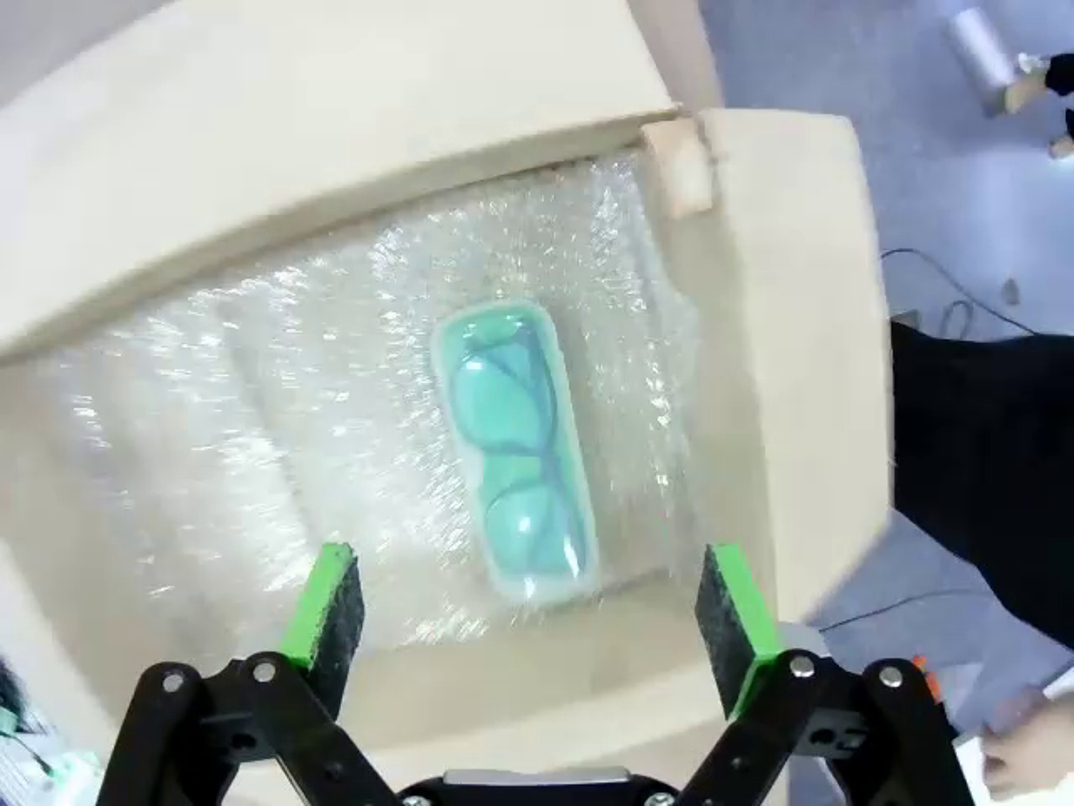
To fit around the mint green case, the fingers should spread 5.0 centimeters.
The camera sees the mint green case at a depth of 29.0 centimeters.
